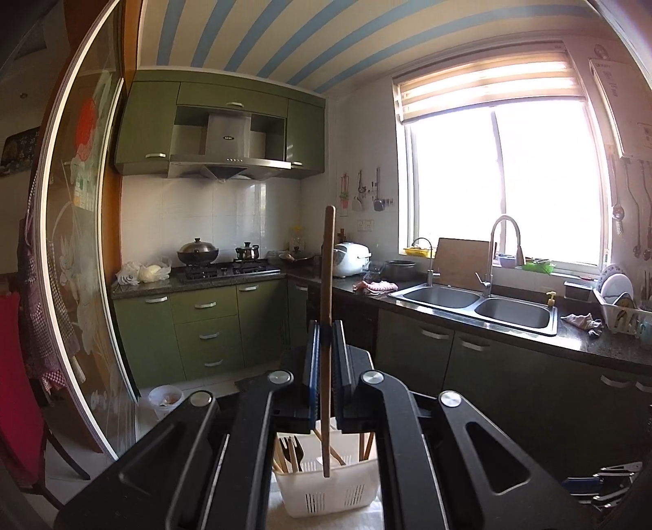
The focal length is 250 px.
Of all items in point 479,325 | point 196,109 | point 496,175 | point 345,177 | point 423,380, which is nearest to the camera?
point 479,325

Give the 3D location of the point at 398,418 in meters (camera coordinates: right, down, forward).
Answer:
(0.021, 0.043, 0.060)

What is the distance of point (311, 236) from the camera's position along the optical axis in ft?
7.603

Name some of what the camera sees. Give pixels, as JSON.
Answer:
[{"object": "white holder", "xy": [330, 493]}]

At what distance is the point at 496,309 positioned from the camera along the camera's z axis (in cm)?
99.5

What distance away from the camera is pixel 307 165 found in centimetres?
201.6

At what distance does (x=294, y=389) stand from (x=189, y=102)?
2.012 meters

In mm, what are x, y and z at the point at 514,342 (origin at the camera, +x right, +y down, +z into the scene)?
(633, 249, 631)

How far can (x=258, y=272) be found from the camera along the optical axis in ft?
5.874

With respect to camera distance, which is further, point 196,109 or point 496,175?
point 196,109

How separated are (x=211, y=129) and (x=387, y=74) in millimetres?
1444

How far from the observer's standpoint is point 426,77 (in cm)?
130.6

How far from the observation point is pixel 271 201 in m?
2.287

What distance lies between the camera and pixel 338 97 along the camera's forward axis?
1.978 metres

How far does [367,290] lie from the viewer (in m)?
1.206

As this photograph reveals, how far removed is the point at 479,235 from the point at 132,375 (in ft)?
7.989

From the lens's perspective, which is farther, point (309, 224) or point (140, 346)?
point (309, 224)

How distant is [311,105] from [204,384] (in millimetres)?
2479
